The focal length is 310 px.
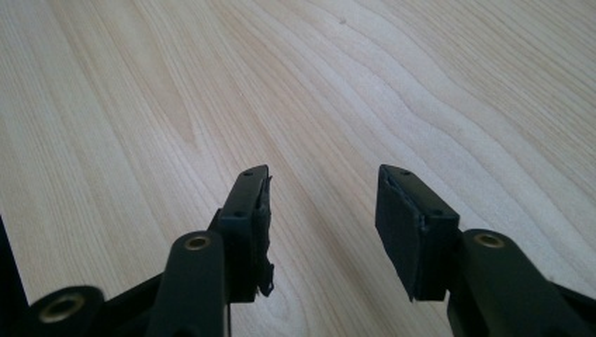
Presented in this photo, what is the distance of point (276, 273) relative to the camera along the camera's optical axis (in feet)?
0.48

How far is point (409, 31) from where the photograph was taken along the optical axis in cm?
17.2

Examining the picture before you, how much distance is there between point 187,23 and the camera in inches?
7.81

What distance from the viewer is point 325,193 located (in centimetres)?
15.4

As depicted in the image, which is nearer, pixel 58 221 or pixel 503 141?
pixel 503 141

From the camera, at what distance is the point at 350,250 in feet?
0.47

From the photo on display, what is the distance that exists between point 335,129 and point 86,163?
0.486 feet

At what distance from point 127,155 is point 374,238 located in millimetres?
146

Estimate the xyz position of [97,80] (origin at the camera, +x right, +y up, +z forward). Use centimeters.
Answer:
(-13.0, 5.7, 19.7)

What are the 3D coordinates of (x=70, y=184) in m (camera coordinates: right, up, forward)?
(-0.133, -0.010, 0.179)

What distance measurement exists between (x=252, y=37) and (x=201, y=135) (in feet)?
0.23

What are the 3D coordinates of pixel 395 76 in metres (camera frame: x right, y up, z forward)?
(0.053, 0.050, 0.166)

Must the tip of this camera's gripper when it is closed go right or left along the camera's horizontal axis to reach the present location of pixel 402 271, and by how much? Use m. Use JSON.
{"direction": "right", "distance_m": 0.019}

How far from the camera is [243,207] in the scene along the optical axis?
76 millimetres

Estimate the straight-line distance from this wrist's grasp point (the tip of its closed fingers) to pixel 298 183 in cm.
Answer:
4.5

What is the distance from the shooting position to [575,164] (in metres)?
0.14

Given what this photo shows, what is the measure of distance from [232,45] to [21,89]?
14.9cm

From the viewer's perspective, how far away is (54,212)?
6.89 inches

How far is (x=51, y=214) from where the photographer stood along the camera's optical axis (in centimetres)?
17.5

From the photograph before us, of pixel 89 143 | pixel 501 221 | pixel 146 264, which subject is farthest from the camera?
pixel 89 143

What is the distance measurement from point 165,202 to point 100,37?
13.2 cm

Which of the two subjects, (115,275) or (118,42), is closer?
(115,275)

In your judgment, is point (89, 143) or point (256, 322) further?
point (89, 143)

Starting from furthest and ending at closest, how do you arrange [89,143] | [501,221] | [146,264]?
[89,143] → [146,264] → [501,221]

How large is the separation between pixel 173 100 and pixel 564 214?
20.8 cm

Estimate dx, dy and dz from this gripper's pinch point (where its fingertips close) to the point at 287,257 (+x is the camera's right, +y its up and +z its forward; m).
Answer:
(-0.014, -0.037, 0.035)

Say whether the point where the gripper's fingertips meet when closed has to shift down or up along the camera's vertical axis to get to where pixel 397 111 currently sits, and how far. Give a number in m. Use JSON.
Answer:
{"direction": "up", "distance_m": 0.036}
